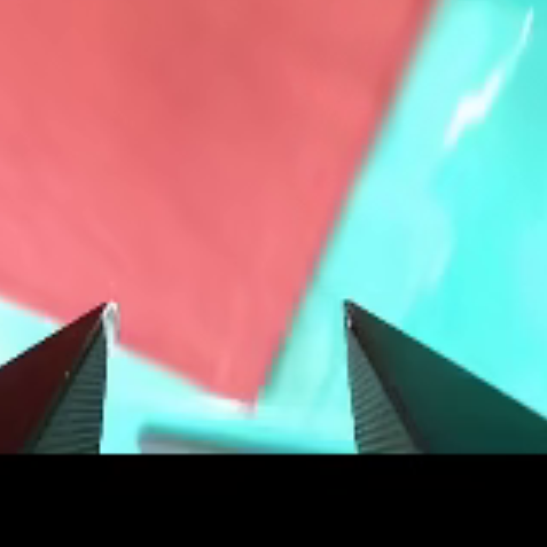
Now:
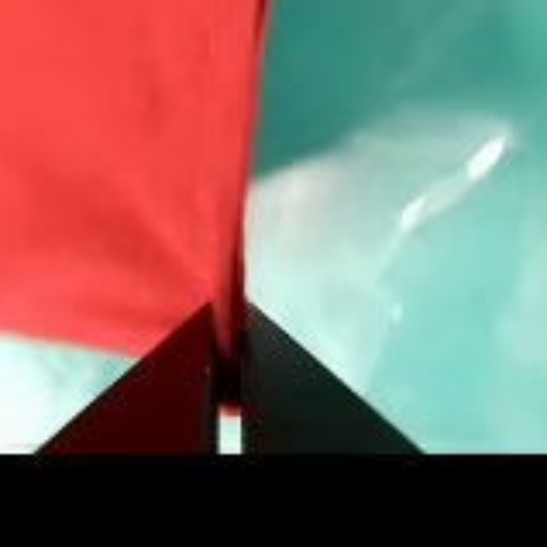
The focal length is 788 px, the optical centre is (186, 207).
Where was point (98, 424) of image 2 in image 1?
on the gripper
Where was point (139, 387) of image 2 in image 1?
on the gripper
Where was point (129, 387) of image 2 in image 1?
on the gripper
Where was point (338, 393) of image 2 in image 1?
on the gripper
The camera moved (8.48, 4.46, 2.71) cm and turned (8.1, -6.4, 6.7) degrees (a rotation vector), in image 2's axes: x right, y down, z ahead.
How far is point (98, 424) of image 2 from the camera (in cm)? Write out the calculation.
Same point in image 1: it moves with the camera, so can't triangulate
Estimated depth ≈ 11.0 cm
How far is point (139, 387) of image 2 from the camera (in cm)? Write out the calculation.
Same point in image 1: it moves with the camera, so can't triangulate
Estimated depth ≈ 12.5 cm
